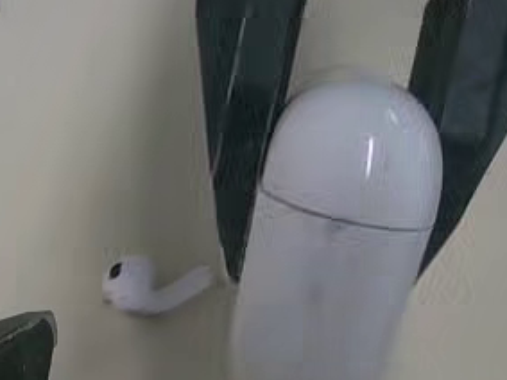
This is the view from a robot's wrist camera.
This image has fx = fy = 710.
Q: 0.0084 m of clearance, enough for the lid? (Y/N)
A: N.
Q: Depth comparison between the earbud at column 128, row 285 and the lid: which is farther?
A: The earbud.
